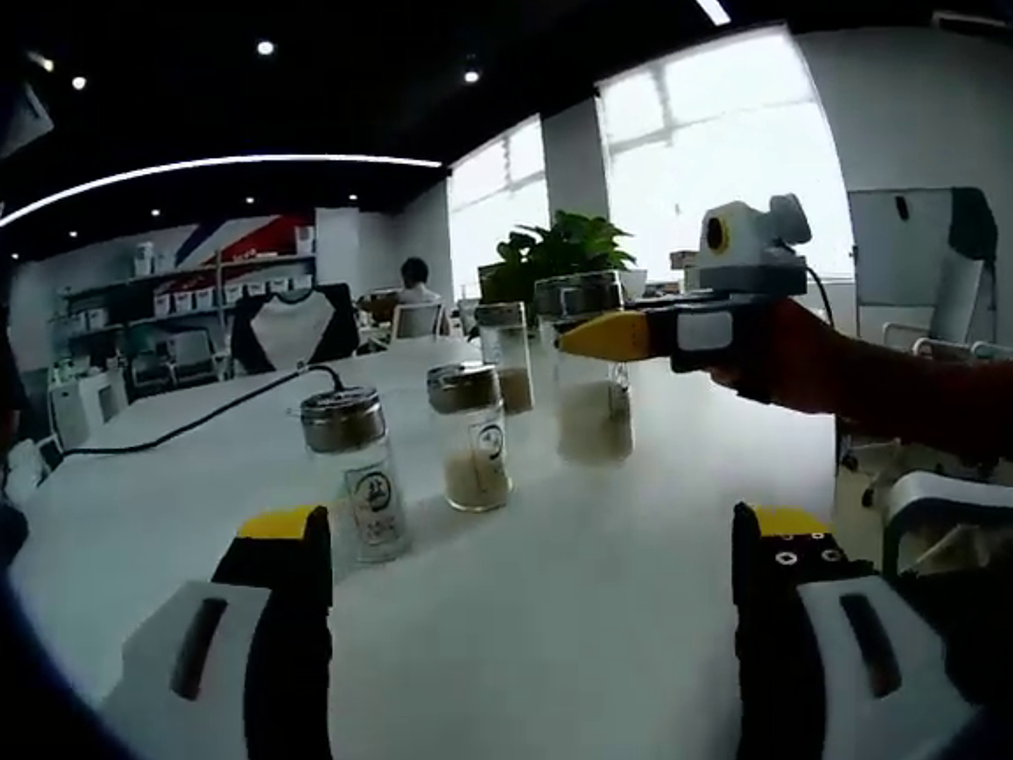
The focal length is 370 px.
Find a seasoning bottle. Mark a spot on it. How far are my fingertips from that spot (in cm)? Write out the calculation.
Where the fingertips would meet: at (526, 492), depth ≈ 12.4 cm
Seasoning bottle: at (465, 394), depth ≈ 20.6 cm
Forward = object depth - fingertip depth = 20.6 - 12.4 = 8.2 cm
Right of the fingertips ≈ -3.6 cm
Down from the fingertips ≈ -2.5 cm
Straight-line distance = √(forward² + right² + down²) = √(8.2² + (-3.6)² + (-2.5)²) = 9.3 cm
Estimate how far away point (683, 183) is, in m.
2.218
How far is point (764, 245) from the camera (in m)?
0.195
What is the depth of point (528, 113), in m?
3.028
